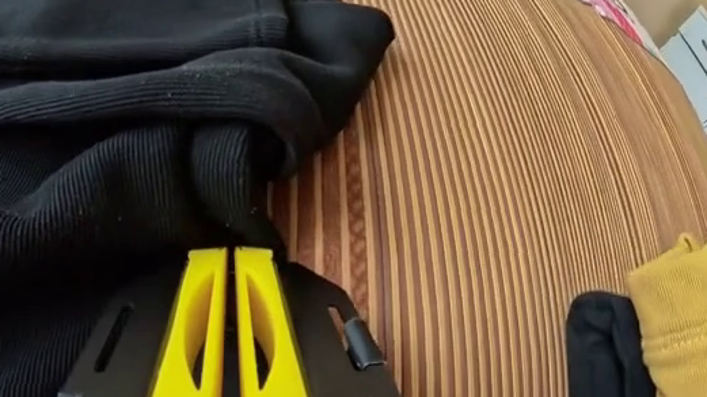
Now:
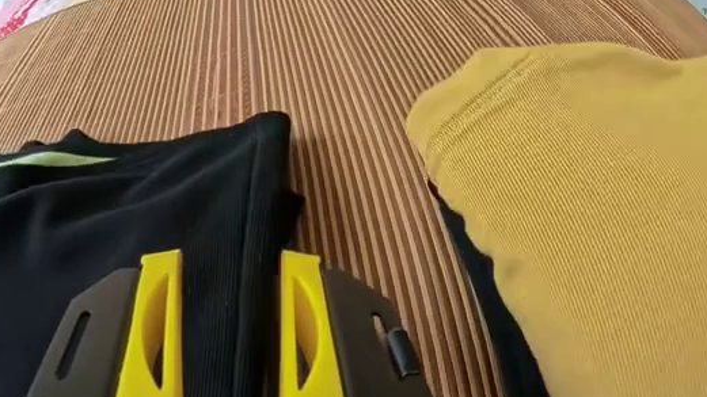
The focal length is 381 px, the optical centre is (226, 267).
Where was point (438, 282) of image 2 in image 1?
[552, 396]
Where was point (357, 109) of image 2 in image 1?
[482, 129]
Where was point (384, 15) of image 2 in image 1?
[488, 17]
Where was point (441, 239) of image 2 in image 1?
[558, 342]
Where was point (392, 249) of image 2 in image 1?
[521, 348]
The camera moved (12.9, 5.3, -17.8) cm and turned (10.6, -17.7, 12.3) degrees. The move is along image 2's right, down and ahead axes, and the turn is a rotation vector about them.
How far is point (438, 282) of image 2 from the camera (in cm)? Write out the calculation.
Same point in image 1: (552, 396)
Lens distortion: too large to triangulate
Depth ≈ 28.6 cm
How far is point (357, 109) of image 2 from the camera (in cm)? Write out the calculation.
Same point in image 1: (482, 129)
Lens distortion: too large to triangulate
Depth ≈ 40.4 cm
